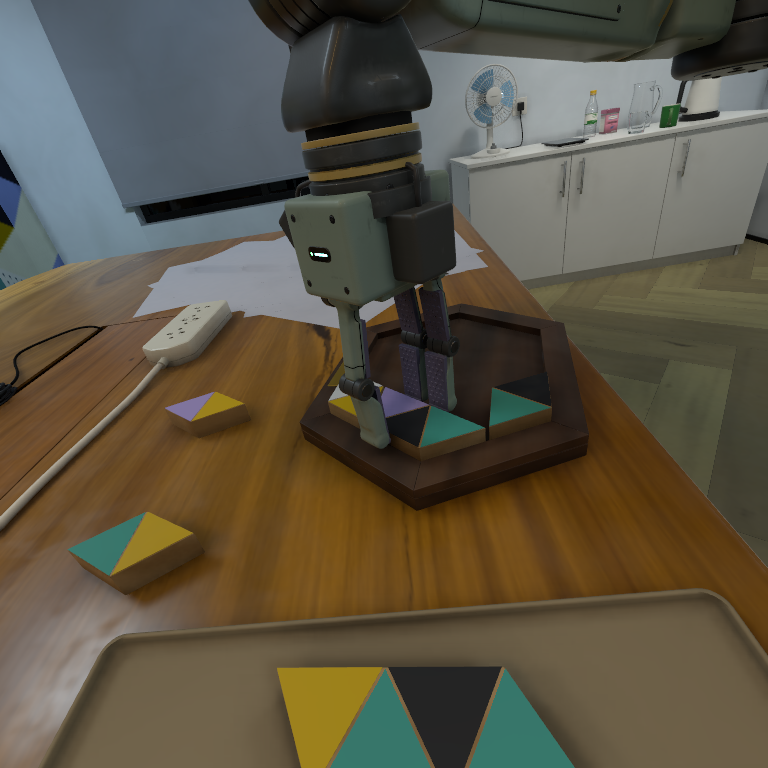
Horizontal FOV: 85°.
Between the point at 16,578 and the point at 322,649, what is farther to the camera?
the point at 16,578

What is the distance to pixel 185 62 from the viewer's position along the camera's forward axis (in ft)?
7.060

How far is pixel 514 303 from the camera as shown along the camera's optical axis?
533 millimetres

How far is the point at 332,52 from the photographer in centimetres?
17.5

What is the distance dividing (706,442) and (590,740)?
1.435 meters

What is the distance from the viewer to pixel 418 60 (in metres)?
0.196

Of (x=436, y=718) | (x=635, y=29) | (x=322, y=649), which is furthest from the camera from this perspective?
(x=635, y=29)

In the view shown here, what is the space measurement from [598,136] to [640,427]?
2.598 metres

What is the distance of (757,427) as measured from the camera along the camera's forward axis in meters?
1.294

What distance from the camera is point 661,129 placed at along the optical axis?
2.104 metres

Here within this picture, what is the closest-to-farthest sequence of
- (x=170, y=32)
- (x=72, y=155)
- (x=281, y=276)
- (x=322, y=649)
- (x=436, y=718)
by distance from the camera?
(x=436, y=718) < (x=322, y=649) < (x=281, y=276) < (x=170, y=32) < (x=72, y=155)

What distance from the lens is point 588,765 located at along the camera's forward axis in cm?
15.7

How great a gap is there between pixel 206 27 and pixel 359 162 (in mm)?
2680

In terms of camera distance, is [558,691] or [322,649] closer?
[558,691]

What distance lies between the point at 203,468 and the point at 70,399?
270mm

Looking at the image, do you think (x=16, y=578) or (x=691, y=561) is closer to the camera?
(x=691, y=561)

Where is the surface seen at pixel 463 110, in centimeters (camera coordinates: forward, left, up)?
(235.5, -45.1, 155.2)

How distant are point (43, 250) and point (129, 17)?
1.357 m

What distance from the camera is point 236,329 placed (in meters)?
0.602

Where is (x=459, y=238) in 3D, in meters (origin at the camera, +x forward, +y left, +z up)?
(0.839, -0.153, 0.294)

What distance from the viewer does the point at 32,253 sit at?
7.918ft

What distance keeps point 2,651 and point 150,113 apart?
279.3cm

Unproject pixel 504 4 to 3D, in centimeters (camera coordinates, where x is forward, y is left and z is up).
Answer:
(21.2, -6.2, 19.4)
